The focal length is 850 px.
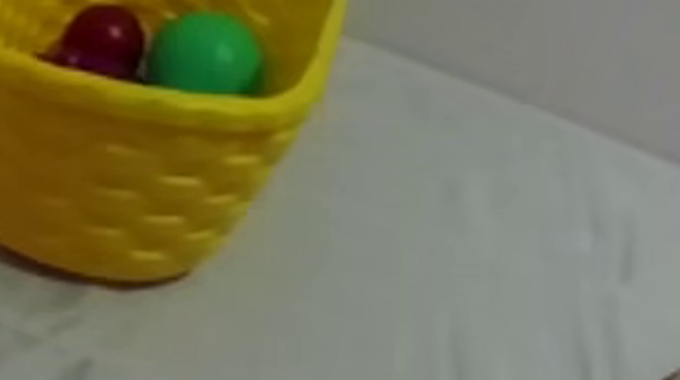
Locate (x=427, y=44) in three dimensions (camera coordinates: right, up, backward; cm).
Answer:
(6.9, 11.4, -65.7)

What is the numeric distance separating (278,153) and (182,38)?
0.12 m

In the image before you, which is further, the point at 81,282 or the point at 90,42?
the point at 90,42

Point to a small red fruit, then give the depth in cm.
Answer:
(101,38), 44.5 cm

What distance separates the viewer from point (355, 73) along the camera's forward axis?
0.62 metres

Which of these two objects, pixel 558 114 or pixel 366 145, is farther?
pixel 558 114

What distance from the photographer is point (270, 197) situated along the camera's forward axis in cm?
47.1

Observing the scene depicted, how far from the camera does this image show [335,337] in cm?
39.5

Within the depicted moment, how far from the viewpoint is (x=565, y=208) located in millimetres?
548

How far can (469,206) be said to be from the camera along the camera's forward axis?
51.6 centimetres

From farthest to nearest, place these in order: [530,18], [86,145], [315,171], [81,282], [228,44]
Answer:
[530,18]
[315,171]
[228,44]
[81,282]
[86,145]

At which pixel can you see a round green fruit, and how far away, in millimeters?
(204,51), 430 millimeters

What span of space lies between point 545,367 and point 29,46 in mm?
330

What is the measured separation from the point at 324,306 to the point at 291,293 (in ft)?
0.06

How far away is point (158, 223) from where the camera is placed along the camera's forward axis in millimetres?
342

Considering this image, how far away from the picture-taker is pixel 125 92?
0.29 meters

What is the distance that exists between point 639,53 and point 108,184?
0.46m

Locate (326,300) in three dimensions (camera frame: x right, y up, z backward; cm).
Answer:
(-0.6, -5.4, -41.3)

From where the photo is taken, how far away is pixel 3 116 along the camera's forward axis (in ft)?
0.99
